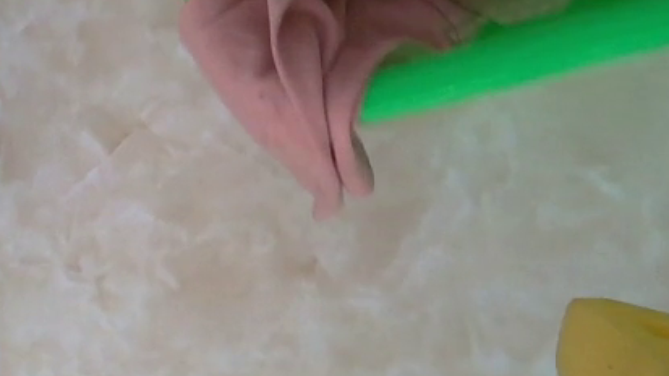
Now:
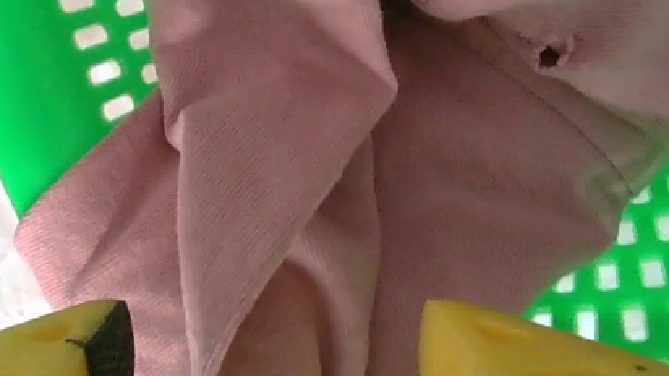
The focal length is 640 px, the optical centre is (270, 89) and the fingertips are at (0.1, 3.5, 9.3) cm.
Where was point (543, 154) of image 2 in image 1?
[421, 21]
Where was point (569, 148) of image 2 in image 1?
[432, 17]
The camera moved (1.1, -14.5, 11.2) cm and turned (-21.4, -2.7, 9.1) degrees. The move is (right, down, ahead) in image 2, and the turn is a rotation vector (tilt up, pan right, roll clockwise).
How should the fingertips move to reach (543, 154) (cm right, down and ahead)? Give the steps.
Same point in image 1: (421, 21)
Lens distortion: small
With the camera's turn undone = (421, 21) rotated by (21.4, 2.7, -9.1) degrees = (440, -276)
Parallax in y = -276 - 154 = -430 px
Pixels from centre = -276 - 89 = -365 px
Depth = (focal length * move down - pixels from centre * move ahead) / parallax = (640 * (-14.5) - (-365) * 11.2) / (-430) = (-9280 - (-4088)) / (-430) = -5192 / (-430) = 12.1 cm
Right of the camera = (x - centre x) * depth / focal length = (543 - 270) * 12.1 / 640 = 5.2 cm
Down from the camera = (y - centre y) * depth / focal length = (154 - 89) * 12.1 / 640 = 1.2 cm
Offset = (right, down, depth) - fingertips = (5.2, 1.2, 12.1) - (0.1, 3.5, 9.3) = (5.1, -2.3, 2.8) cm
Is that point where the fingertips would close? no
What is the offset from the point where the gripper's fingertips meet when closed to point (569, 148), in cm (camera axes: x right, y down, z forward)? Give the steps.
Same point in image 1: (432, 17)
Lens distortion: small
With the camera's turn undone = (432, 17) rotated by (21.4, 2.7, -9.1) degrees = (452, -284)
Parallax in y = -284 - 148 = -432 px
Pixels from centre = -284 - 89 = -373 px
Depth = (focal length * move down - pixels from centre * move ahead) / parallax = (640 * (-14.5) - (-373) * 11.2) / (-432) = (-9280 - (-4177.6)) / (-432) = -5102.4 / (-432) = 11.8 cm
Right of the camera = (x - centre x) * depth / focal length = (569 - 270) * 11.8 / 640 = 5.5 cm
Down from the camera = (y - centre y) * depth / focal length = (148 - 89) * 11.8 / 640 = 1.1 cm
Offset = (right, down, depth) - fingertips = (5.5, 1.1, 11.8) - (0.1, 3.5, 9.3) = (5.4, -2.4, 2.5) cm
Is that point where the fingertips would close? no
